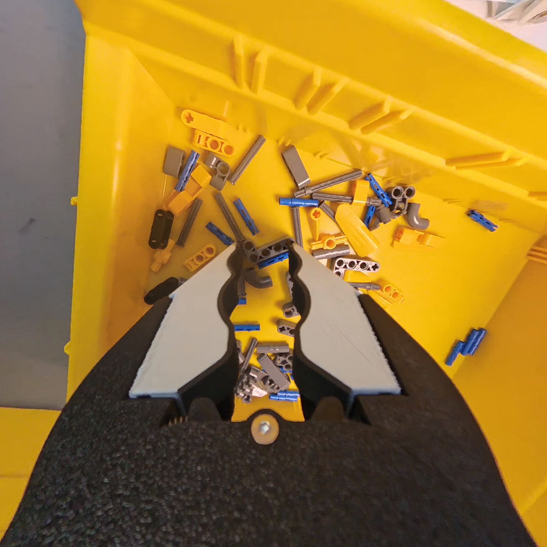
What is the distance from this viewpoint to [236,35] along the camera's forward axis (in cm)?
6.6

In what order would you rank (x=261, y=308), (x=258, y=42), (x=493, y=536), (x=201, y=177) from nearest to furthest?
(x=493, y=536) → (x=258, y=42) → (x=201, y=177) → (x=261, y=308)

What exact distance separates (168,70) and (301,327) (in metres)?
0.106

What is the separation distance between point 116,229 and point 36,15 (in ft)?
0.371

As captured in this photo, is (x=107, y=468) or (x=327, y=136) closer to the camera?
(x=107, y=468)

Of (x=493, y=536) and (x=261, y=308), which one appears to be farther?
(x=261, y=308)

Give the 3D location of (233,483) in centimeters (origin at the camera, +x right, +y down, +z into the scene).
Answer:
(-0.7, 3.8, 4.4)

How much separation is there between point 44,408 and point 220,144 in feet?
0.782

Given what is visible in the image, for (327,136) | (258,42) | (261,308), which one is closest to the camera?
(258,42)

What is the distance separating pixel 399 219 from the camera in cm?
16.6

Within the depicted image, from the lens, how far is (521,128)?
0.246ft

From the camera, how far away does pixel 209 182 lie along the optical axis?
142 millimetres

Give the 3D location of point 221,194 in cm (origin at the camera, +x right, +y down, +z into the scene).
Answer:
(-3.2, -4.7, 14.6)

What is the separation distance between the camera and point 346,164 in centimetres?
14.7

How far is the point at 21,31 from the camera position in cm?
11.4

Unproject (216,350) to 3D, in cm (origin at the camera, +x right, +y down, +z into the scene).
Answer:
(-1.7, 2.3, 7.3)

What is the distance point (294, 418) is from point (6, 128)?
0.257 m

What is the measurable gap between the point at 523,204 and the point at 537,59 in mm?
107

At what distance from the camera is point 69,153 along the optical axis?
5.27 inches

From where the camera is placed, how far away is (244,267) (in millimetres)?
163

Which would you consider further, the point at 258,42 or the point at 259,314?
the point at 259,314

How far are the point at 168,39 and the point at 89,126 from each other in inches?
1.66

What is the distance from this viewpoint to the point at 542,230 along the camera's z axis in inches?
6.72
